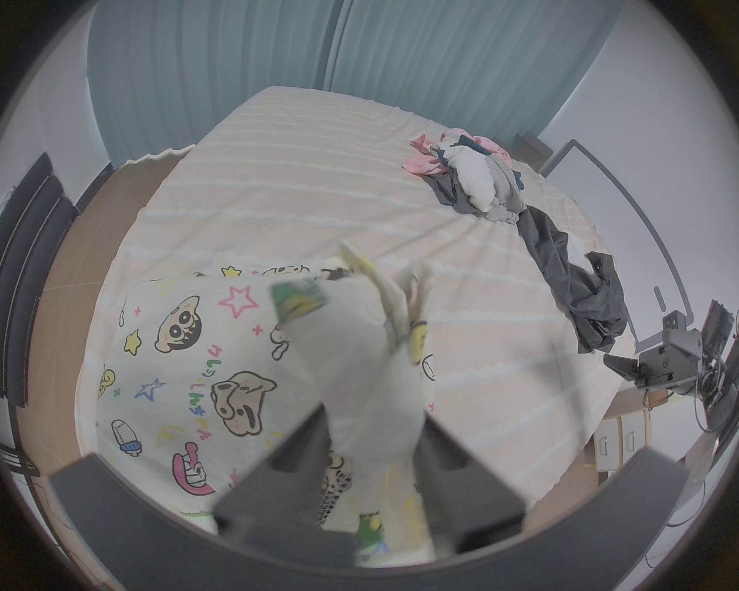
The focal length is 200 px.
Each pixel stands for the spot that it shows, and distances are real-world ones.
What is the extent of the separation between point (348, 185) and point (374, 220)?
3.70 inches

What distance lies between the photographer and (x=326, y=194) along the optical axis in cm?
29.6

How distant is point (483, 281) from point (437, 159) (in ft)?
1.086

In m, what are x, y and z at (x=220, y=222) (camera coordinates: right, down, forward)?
(-0.200, -0.099, 0.223)

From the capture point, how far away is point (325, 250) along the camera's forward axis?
243 millimetres

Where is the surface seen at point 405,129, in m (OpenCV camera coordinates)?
(0.130, -0.602, 0.589)

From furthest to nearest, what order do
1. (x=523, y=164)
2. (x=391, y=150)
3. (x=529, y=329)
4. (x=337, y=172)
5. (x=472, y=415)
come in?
(x=523, y=164)
(x=391, y=150)
(x=337, y=172)
(x=529, y=329)
(x=472, y=415)

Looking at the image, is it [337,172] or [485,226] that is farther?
[485,226]

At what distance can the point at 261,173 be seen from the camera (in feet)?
0.941

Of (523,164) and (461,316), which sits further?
(523,164)

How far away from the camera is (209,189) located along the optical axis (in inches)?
9.63

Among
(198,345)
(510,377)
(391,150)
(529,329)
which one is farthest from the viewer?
(391,150)

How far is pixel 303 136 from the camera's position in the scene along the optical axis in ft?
1.250

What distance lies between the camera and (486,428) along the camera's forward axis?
18.8 cm

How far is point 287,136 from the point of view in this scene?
0.371 m

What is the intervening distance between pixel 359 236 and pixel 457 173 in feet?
0.891

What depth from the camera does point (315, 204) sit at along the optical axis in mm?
279

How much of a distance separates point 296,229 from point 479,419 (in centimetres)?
32.8

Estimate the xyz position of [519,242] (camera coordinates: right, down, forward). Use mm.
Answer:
(376, -133, 421)

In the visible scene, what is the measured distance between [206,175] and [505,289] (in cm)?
56.7

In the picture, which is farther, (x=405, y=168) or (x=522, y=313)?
(x=405, y=168)

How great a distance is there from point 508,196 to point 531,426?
0.498 metres

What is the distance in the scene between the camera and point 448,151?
37.4cm
